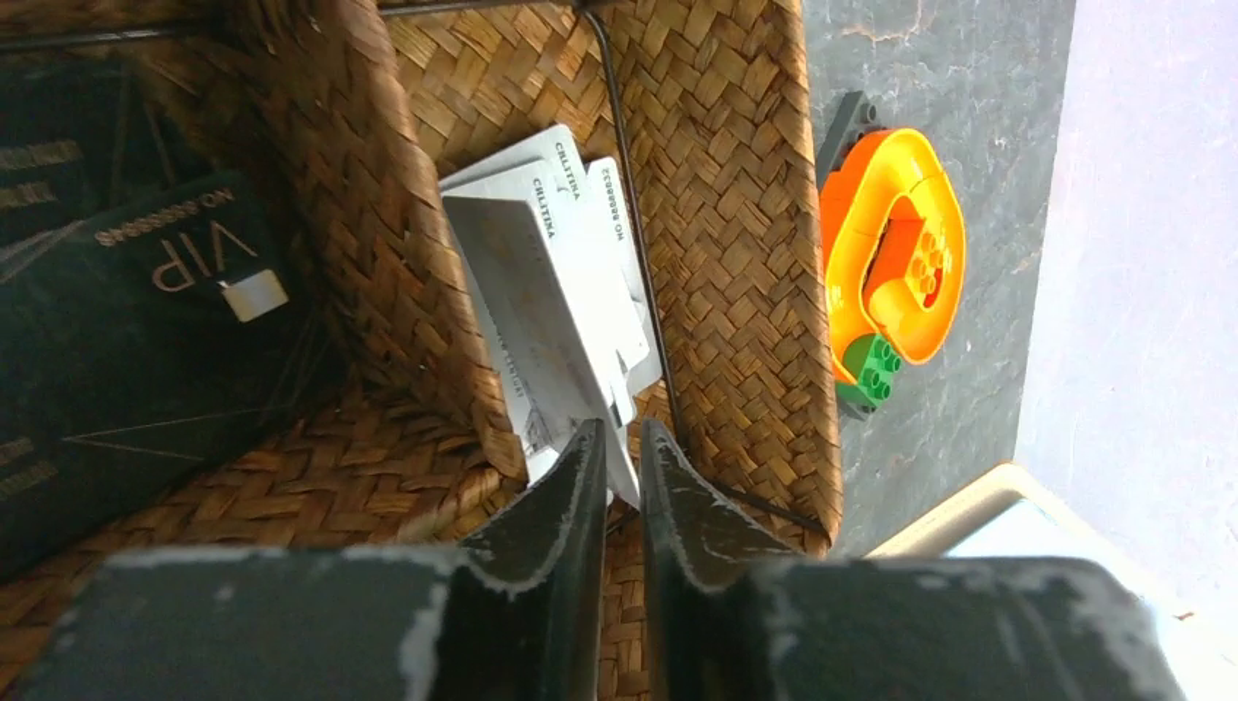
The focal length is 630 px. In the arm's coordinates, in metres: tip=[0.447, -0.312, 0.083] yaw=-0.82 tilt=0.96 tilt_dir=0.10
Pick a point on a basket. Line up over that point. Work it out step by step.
Basket: pixel (346, 102)
Where the gripper would land: (501, 390)
Error right in the picture ≈ -0.055 m
Error up in the picture ≈ 0.069 m
Picture right, in the arm's axes = (cos(yaw), sin(yaw)) = (cos(-0.82), sin(-0.82)) = (0.682, -0.731)
Picture up, in the arm's axes = (-sin(yaw), cos(yaw)) = (0.731, 0.682)
Move = error right × picture right + error up × picture up = -0.055 × (0.682, -0.731) + 0.069 × (0.731, 0.682) = (0.013, 0.087) m
Target = tip + move = (0.447, -0.312) + (0.013, 0.087) = (0.460, -0.225) m
Length of the move = √(0.013² + 0.087²) = 0.088 m
Already lined up (within 0.02 m)? 0.088 ≥ 0.02, so no
